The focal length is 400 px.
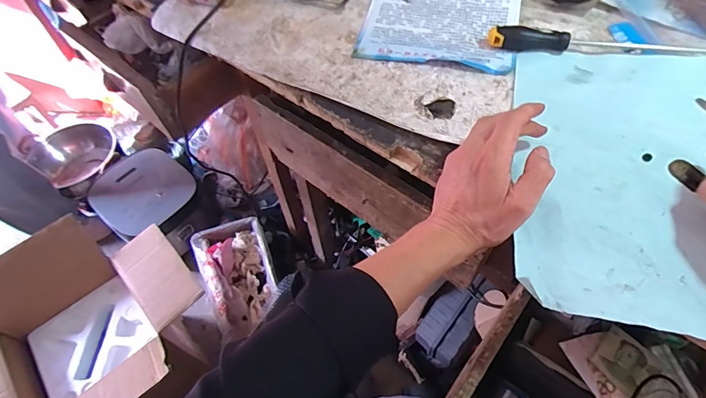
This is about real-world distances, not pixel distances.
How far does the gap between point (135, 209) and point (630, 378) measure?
109.0cm

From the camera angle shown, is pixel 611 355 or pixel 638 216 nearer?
pixel 638 216

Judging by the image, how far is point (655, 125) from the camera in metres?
0.430

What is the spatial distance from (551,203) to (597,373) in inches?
7.58

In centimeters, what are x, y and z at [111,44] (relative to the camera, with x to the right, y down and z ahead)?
(-38.3, -24.5, 63.7)

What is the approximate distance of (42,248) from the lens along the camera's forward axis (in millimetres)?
791

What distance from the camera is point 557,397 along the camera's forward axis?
41.1cm

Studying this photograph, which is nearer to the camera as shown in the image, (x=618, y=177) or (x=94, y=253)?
(x=618, y=177)

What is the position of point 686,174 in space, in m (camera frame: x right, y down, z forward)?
(0.329, -0.025, 0.396)

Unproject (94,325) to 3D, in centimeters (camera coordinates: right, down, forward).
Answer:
(-52.5, 25.7, 81.5)

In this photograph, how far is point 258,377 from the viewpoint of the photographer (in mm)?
279

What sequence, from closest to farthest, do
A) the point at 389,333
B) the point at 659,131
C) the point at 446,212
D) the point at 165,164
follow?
1. the point at 389,333
2. the point at 446,212
3. the point at 659,131
4. the point at 165,164

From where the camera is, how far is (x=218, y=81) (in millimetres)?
677

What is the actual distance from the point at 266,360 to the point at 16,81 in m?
1.681

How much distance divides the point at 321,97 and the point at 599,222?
32.5cm

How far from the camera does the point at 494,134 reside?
1.159 feet

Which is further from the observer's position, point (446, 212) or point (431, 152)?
point (431, 152)

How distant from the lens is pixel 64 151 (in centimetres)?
121.3

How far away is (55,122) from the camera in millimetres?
1437

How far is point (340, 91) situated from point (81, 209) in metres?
1.096

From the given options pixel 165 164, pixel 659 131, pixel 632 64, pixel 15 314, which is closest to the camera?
pixel 659 131

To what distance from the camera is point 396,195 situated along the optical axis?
50.2 cm

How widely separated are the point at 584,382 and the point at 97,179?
1.188 m
